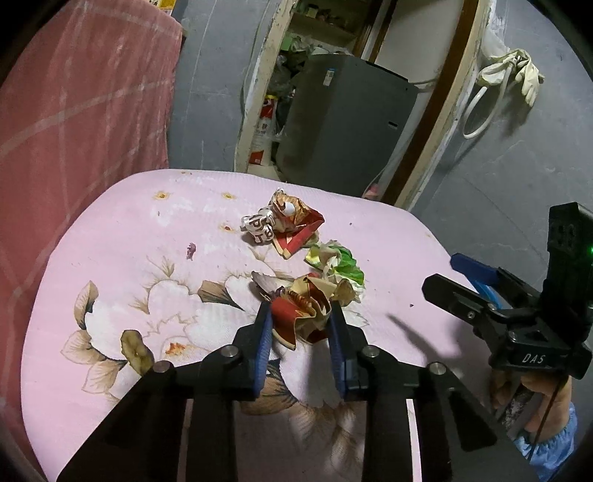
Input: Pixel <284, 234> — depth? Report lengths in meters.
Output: Roughly 0.197 meters
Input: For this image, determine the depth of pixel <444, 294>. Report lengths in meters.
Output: Roughly 0.118 meters
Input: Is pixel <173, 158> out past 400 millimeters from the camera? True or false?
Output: True
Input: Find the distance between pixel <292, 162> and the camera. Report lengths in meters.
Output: Roughly 1.265 meters
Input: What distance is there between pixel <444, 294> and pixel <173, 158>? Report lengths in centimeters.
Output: Roughly 68.8 centimeters
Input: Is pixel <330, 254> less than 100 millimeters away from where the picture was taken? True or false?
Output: False
